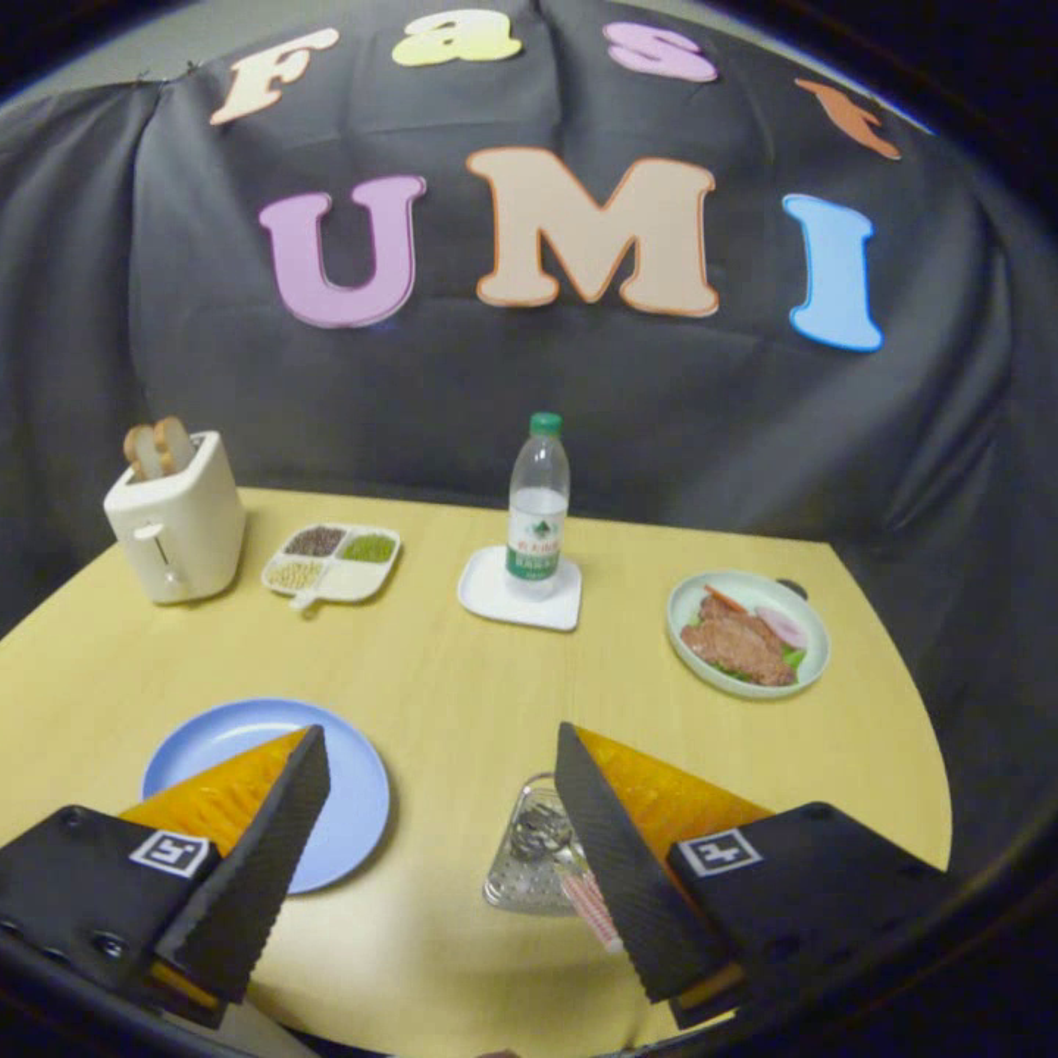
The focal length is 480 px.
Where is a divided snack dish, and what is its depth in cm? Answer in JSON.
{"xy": [332, 563], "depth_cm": 59.3}
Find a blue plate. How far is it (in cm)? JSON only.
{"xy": [351, 801], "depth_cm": 31.4}
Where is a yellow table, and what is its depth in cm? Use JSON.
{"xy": [462, 692], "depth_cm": 42.7}
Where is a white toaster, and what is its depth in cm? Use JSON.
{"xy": [177, 520], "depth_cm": 47.6}
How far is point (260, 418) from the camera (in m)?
0.799
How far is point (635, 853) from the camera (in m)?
0.071
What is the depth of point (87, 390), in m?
0.737
